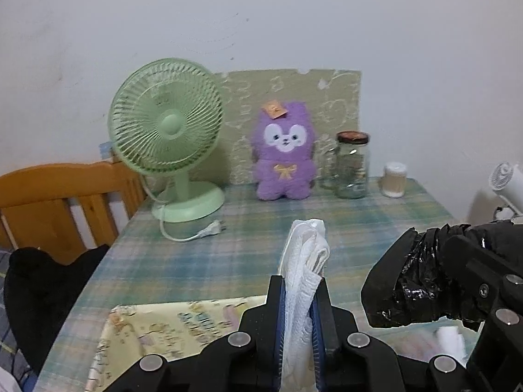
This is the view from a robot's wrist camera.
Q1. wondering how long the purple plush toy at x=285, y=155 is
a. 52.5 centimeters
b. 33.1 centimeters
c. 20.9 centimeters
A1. c. 20.9 centimeters

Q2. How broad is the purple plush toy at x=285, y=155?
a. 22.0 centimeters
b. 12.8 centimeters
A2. b. 12.8 centimeters

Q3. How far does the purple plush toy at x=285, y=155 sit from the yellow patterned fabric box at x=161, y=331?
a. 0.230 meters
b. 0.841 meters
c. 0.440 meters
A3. c. 0.440 meters

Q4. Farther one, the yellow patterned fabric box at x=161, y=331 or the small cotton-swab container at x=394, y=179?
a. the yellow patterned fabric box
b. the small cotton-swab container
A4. b. the small cotton-swab container

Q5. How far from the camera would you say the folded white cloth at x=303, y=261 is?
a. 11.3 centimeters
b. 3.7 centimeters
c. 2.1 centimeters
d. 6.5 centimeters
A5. a. 11.3 centimeters

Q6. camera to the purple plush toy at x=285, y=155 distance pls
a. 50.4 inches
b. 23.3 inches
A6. b. 23.3 inches

